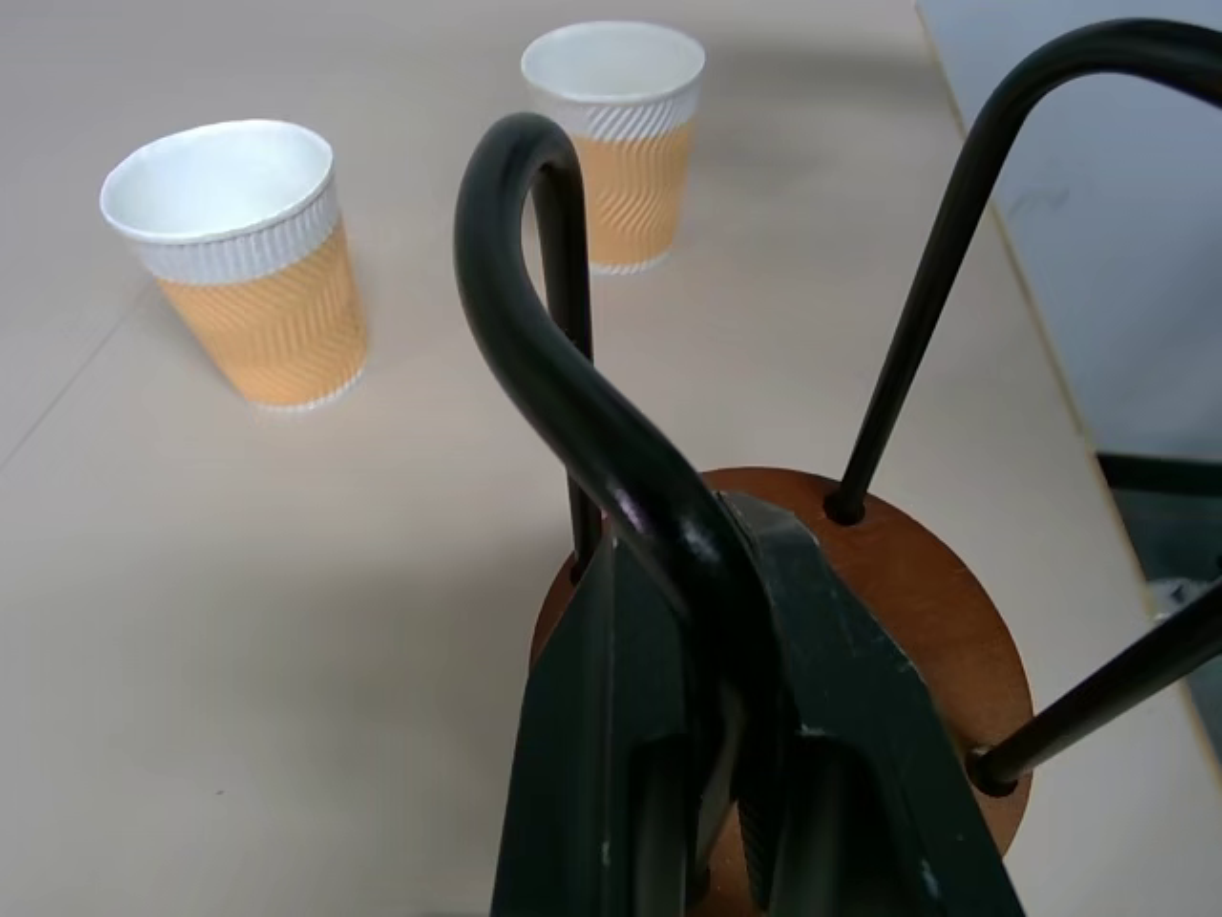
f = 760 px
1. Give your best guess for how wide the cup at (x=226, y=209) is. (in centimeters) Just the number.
6.6
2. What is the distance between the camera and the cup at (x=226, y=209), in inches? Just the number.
10.6
